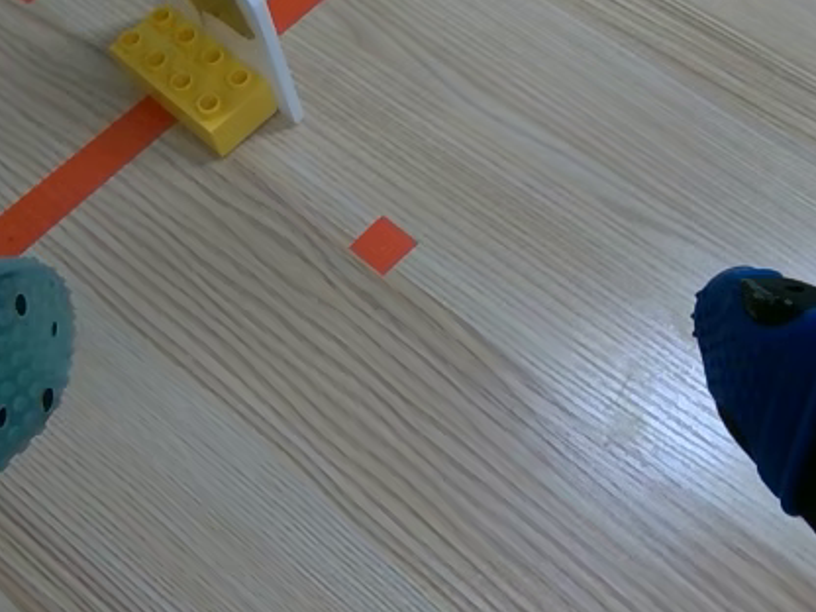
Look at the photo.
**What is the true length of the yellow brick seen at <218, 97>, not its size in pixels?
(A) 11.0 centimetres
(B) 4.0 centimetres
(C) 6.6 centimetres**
(C)

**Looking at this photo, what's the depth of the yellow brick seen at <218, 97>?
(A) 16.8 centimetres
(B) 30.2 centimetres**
(B)

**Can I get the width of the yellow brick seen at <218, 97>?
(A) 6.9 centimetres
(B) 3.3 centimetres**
(B)

